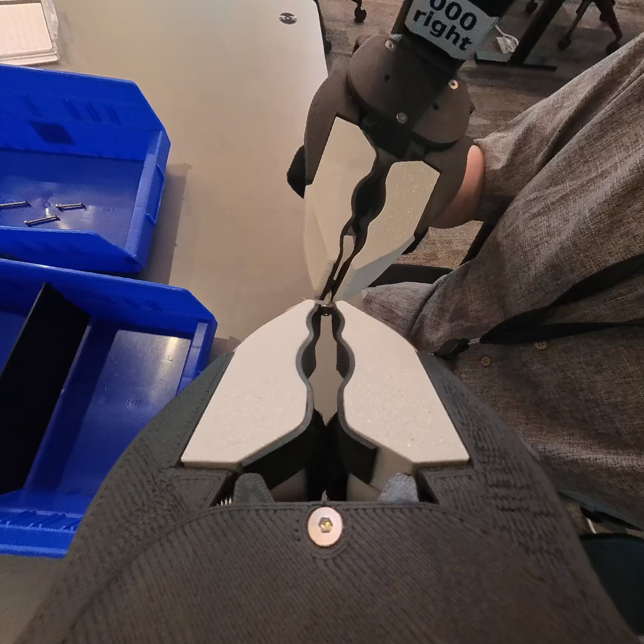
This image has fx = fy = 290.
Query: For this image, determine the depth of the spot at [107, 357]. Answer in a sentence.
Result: The spot at [107, 357] is at a depth of 34.5 centimeters.
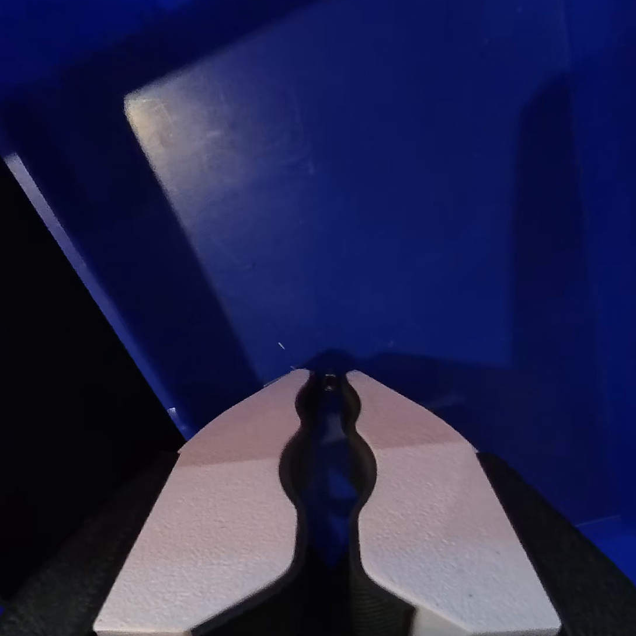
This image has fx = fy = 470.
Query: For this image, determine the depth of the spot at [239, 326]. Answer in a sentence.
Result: The spot at [239, 326] is at a depth of 14.1 centimeters.
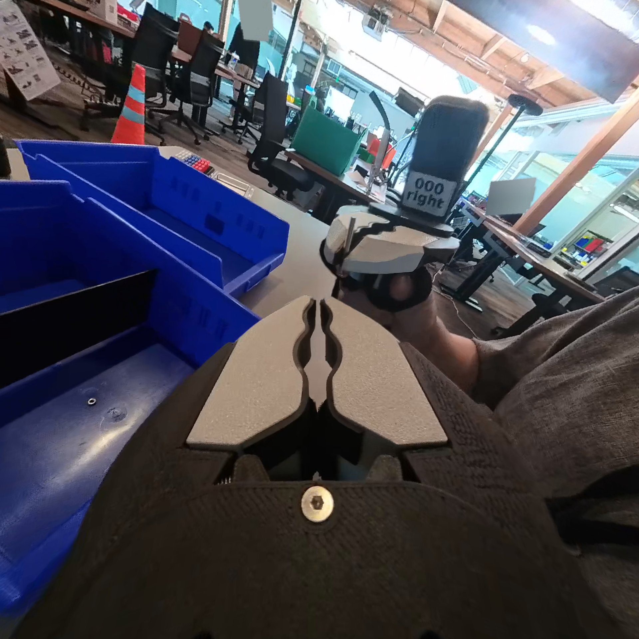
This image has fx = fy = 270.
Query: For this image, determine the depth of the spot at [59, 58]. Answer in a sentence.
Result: The spot at [59, 58] is at a depth of 333.5 centimeters.
